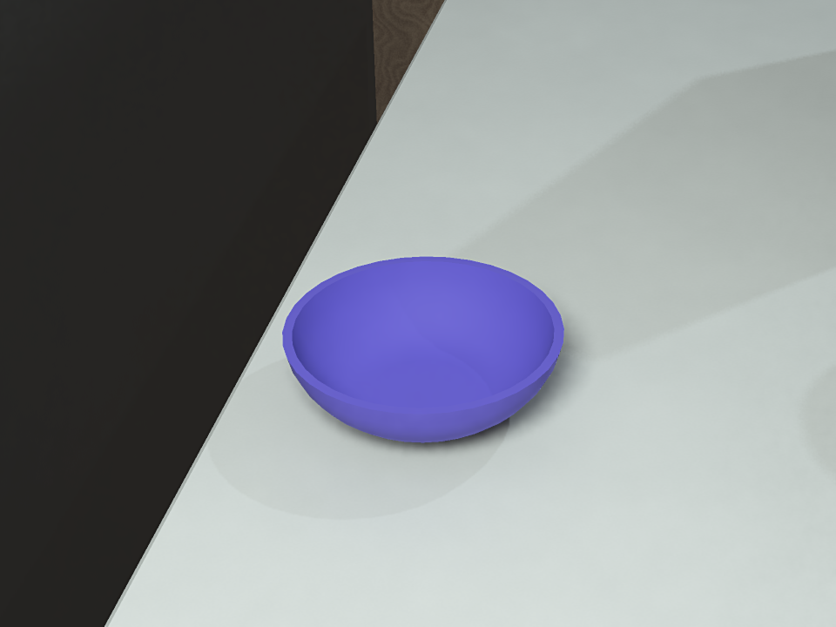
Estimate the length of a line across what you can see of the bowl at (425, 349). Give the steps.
Actual size ≈ 8.3 cm
Endpoints: (284, 349), (560, 349)
Size in the image = 560 - 284 = 276 px
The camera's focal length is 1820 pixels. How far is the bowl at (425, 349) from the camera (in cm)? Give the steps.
Depth = focal length * actual size / size in the image = 1820 * 8.3 / 276 = 54.7 cm
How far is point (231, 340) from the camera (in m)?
1.02
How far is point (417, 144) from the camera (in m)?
0.71
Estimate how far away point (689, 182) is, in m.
0.68
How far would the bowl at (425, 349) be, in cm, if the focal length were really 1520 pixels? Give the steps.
Depth = focal length * actual size / size in the image = 1520 * 8.3 / 276 = 45.7 cm
